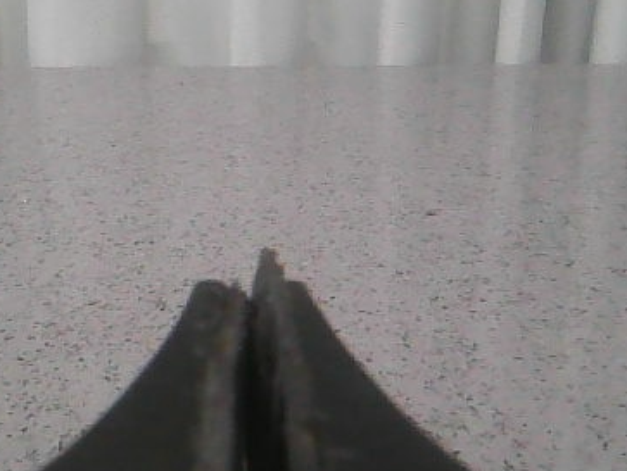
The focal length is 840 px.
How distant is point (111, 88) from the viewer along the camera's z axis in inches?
25.88

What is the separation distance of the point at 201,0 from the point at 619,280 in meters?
0.459

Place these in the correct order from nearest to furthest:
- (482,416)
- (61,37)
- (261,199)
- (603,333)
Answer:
(482,416) → (603,333) → (261,199) → (61,37)

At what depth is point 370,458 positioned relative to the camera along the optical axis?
77mm

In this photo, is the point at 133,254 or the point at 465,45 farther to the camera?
the point at 465,45

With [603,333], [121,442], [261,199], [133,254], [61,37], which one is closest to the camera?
[121,442]

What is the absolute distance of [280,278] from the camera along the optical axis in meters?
0.122

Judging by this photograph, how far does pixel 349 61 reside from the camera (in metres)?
0.747

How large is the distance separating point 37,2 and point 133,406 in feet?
2.221

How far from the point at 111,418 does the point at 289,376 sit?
2.0cm

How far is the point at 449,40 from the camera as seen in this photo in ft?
2.449

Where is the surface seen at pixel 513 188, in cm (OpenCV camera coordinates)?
(10.8, -2.6, 46.7)

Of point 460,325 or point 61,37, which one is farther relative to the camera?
point 61,37

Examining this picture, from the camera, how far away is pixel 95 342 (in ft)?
1.028

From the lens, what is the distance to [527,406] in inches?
11.32

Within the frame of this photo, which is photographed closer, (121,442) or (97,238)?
(121,442)

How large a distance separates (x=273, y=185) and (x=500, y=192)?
12.1 cm

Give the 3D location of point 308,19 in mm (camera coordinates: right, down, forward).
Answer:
(-4, -187, 721)

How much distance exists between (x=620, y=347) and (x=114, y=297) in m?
0.193

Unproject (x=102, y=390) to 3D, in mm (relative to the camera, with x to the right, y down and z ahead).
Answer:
(-71, 52, 287)

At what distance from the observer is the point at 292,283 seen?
121mm

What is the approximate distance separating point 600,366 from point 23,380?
7.85 inches

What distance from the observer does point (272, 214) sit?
0.425m
